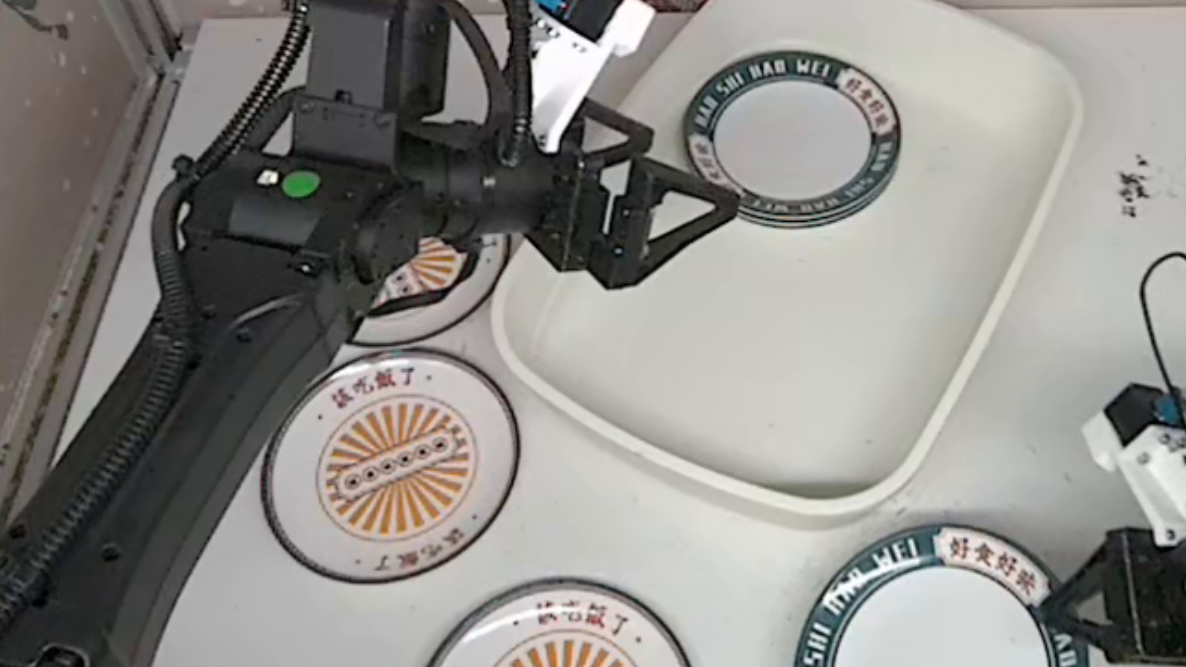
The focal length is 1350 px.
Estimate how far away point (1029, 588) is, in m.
0.803
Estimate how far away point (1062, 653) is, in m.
0.774
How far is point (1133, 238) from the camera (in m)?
1.091
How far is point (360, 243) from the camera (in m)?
0.570
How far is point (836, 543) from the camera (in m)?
0.907
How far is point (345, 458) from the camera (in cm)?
96.2
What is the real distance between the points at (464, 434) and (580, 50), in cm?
40.6
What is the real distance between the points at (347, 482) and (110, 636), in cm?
52.1
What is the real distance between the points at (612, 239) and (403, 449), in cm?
38.2
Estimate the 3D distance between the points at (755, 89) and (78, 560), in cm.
77.5
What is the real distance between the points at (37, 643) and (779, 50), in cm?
83.5
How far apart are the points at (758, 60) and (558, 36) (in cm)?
50.8
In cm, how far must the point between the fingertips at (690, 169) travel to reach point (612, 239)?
10.0
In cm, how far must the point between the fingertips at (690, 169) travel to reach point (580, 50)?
11.3
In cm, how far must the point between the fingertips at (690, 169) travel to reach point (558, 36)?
12.9
